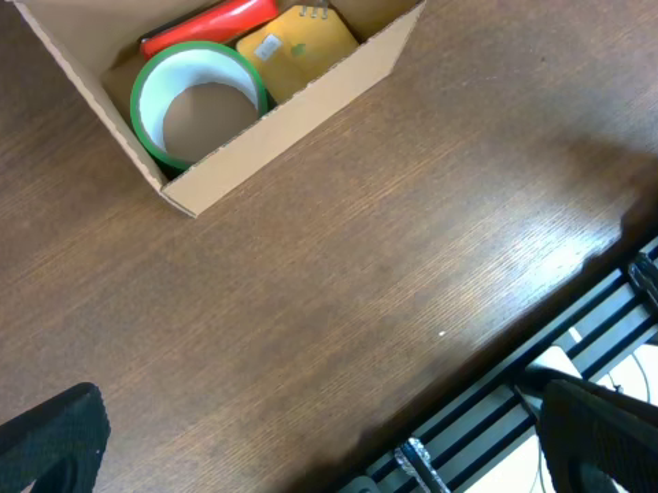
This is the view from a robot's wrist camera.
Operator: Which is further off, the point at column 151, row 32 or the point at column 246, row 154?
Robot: the point at column 151, row 32
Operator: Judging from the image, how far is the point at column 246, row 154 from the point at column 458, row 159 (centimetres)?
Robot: 17.7 cm
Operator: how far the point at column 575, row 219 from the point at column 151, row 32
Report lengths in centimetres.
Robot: 37.0 cm
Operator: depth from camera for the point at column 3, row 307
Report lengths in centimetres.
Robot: 32.2 cm
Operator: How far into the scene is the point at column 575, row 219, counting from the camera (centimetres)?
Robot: 36.8 cm
